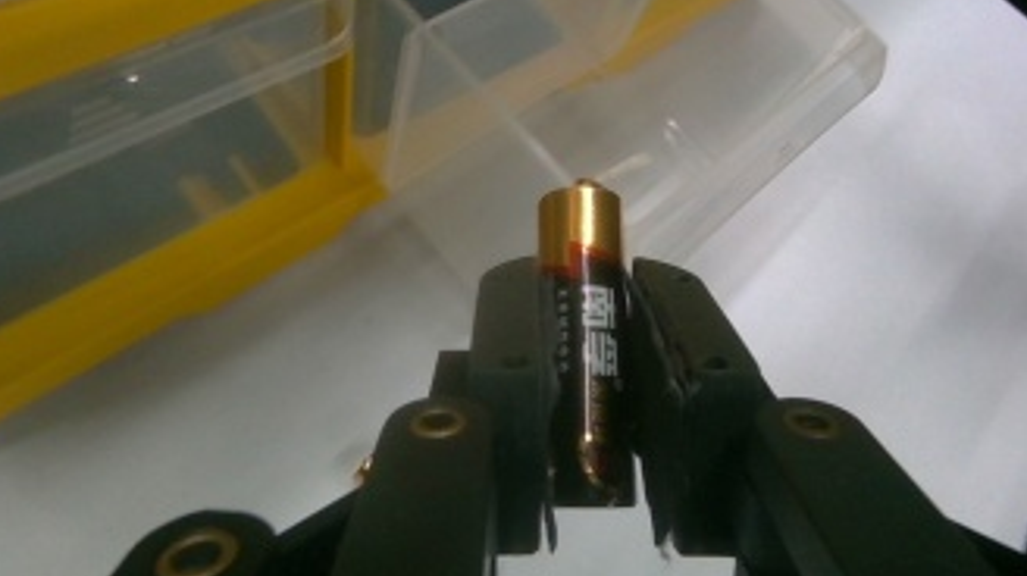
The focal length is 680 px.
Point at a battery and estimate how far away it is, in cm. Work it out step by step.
Location: (587, 295)
Edge pixels: (578, 183), (595, 505)
Apparent span = √((595 - 578)² + (505 - 183)²) = 322 px
True span ≈ 4.4 cm
Distance from the camera = focal length · true span / apparent span = 680 · 4.4 / 322 = 9.3 cm
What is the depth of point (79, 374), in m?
0.199
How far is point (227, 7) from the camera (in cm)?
13.3
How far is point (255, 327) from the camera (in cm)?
21.8
